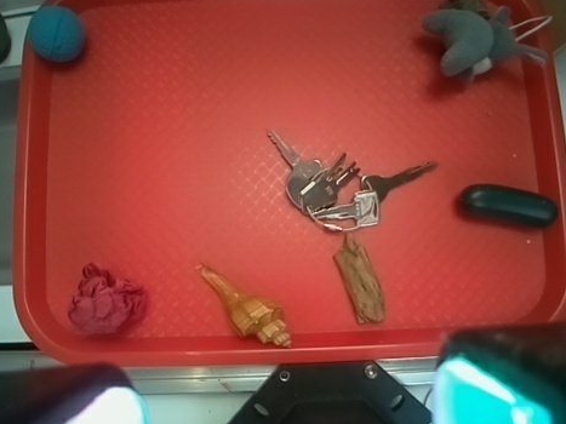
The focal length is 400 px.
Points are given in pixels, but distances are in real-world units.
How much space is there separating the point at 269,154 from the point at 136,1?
0.168m

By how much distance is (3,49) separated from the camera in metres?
0.319

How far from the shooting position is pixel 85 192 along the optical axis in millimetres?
302

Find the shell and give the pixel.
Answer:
(246, 308)

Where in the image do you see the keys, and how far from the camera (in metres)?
[332,187], 0.299 metres

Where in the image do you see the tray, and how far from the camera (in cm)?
(34, 196), 29.5 cm

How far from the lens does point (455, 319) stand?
28.6 cm

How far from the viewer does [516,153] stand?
0.305m

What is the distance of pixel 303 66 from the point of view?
31.8 cm

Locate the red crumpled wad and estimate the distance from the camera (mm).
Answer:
(106, 299), 268 mm

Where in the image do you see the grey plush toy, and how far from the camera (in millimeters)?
[472,36], 276 millimeters

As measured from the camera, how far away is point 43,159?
0.305 meters

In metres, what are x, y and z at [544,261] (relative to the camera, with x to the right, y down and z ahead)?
(0.201, 0.036, 0.292)

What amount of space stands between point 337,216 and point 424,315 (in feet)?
0.321

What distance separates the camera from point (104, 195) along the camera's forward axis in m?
0.301

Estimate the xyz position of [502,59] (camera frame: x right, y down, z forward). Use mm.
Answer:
(160, -112, 289)

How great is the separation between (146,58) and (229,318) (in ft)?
0.691

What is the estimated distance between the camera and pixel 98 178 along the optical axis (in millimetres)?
304

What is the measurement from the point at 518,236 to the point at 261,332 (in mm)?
207

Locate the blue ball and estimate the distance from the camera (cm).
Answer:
(57, 32), 30.2 cm
